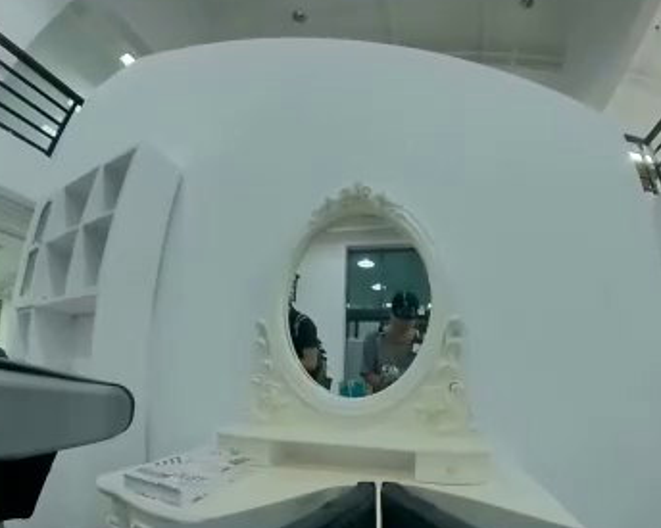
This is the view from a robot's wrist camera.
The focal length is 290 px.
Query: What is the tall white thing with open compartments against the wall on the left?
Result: a shelving unit
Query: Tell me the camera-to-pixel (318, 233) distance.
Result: 0.99 m.
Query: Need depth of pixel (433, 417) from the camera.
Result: 0.65 m.
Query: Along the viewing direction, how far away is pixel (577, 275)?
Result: 0.70 m.
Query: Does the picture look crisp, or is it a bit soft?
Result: It looks a bit soft, with little fine detail.
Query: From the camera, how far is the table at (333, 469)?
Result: 0.63 m.
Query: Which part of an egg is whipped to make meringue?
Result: the egg white
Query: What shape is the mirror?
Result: The mirror is an upright oval.
